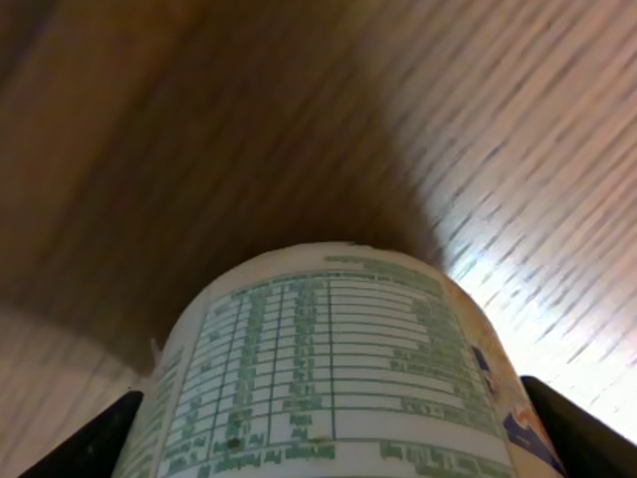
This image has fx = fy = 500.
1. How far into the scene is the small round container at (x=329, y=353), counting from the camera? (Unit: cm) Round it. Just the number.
7
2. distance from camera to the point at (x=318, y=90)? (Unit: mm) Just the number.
89
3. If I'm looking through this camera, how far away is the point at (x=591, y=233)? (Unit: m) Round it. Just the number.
0.11
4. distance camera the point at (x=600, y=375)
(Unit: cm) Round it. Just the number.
13
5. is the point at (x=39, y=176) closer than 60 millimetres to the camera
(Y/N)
N
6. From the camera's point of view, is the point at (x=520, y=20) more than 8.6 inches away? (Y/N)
N
